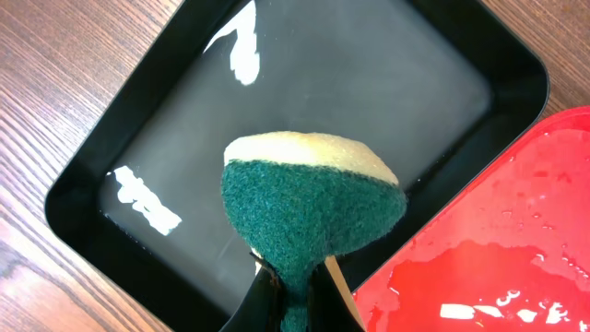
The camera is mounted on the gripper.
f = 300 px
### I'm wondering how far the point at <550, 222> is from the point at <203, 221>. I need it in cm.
Straight line: 25.0 centimeters.

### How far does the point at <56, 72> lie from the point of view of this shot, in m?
I'd estimate 0.215 meters.

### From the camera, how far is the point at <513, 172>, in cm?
Estimated at 20.4 centimeters.

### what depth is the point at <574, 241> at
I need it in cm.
It's 20.9 centimeters away.

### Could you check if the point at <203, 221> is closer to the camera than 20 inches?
Yes

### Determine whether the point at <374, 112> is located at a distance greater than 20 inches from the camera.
No

